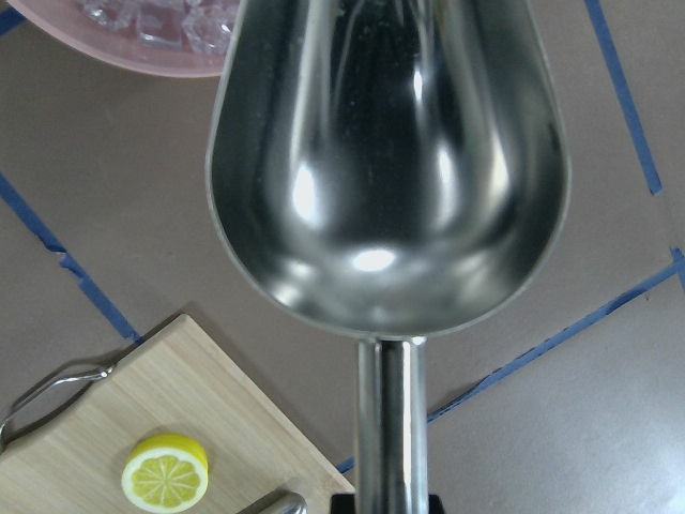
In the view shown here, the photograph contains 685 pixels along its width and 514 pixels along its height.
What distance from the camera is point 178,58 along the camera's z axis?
24.2 centimetres

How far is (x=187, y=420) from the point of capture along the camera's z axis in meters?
0.36

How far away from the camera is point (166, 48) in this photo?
0.25 m

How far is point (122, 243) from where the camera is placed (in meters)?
0.33

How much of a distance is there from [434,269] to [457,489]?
15.53 inches

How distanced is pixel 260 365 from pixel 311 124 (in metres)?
0.28

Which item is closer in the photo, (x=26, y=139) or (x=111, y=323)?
(x=26, y=139)

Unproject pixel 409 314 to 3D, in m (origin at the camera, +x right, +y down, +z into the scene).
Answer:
(0.016, 0.014, 0.118)

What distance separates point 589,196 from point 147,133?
1.064 feet

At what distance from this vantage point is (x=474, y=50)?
0.424 feet

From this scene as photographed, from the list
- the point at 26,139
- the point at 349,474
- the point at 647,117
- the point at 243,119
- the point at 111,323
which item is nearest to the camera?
the point at 243,119

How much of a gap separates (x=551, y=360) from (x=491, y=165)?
34.6cm

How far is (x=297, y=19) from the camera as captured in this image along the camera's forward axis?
0.403 ft

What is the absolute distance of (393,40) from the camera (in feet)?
0.42

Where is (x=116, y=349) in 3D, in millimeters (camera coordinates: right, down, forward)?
(-163, 67, 354)

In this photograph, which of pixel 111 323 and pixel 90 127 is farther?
pixel 111 323

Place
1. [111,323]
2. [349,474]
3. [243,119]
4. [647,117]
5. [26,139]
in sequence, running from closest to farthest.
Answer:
1. [243,119]
2. [26,139]
3. [111,323]
4. [647,117]
5. [349,474]

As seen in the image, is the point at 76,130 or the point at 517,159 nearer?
the point at 517,159

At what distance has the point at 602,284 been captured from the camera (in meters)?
0.41

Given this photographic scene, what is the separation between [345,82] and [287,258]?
0.05 metres

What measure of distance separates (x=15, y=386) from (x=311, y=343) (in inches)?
8.33

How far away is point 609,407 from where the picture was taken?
1.475 feet

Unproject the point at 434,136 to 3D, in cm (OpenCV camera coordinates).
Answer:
(2.3, -3.1, 12.7)
